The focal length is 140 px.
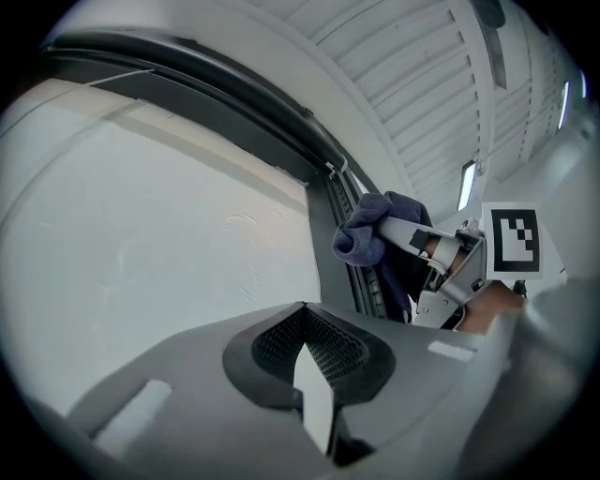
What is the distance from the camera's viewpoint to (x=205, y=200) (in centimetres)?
14.5

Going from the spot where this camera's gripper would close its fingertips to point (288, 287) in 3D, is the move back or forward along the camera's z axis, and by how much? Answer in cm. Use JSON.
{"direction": "forward", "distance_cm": 6.3}

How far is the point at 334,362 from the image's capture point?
6.8 cm

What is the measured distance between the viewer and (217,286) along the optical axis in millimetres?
118

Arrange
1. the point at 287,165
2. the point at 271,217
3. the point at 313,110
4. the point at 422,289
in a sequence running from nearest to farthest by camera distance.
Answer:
the point at 422,289
the point at 271,217
the point at 287,165
the point at 313,110

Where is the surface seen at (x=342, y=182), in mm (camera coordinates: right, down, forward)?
(80, -109, 262)

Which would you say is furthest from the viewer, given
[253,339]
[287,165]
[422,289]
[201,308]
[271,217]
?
[287,165]

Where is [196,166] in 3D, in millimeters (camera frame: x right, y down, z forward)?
(-141, -96, 152)

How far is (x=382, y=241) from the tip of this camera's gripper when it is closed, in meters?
0.112

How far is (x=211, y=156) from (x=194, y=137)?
0.165ft

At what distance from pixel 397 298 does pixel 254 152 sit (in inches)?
13.23

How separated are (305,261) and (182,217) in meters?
0.171

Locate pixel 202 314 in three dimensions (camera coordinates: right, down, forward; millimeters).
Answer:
(-85, 65, 97)

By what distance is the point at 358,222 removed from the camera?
0.504ft

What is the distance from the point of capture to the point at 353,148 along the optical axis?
1083mm

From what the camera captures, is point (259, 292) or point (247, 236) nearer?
point (259, 292)

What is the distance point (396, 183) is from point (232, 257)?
1.923m

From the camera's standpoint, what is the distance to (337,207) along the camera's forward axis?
0.795ft

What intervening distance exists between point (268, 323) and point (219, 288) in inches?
3.02

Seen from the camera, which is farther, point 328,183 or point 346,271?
point 328,183

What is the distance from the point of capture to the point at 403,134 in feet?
3.662

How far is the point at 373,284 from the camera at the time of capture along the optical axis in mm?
163

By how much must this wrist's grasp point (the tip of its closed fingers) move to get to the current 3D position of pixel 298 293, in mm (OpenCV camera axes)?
(-12, 21, 69)

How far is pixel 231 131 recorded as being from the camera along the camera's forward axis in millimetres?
197

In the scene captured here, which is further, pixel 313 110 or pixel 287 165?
pixel 313 110

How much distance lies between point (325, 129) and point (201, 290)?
124.3 centimetres

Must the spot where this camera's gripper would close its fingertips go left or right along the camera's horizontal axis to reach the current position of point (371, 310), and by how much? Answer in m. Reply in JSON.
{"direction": "right", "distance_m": 0.078}
